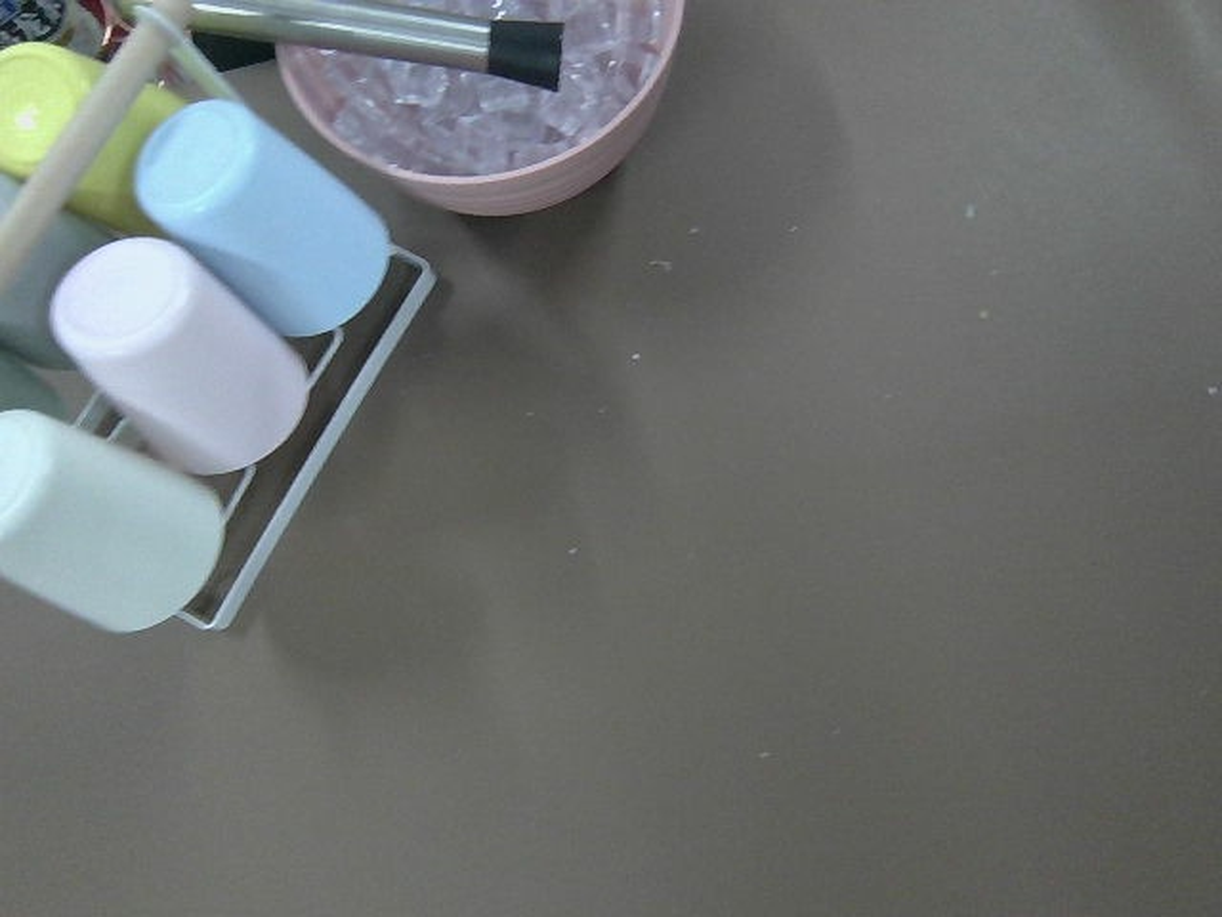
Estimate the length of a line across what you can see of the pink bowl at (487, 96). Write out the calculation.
Physical size ≈ 18.0 cm
Opposite edges: (296, 107), (655, 107)
Size in the image = 655 - 296 = 359 px
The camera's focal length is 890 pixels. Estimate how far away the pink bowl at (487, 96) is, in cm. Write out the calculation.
Depth = focal length * physical size / size in the image = 890 * 18.0 / 359 = 44.6 cm
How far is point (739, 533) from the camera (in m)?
0.447
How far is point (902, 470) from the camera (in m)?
0.445
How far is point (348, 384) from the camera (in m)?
0.486
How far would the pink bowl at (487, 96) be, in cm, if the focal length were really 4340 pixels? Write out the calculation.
Depth = focal length * physical size / size in the image = 4340 * 18.0 / 359 = 217.6 cm
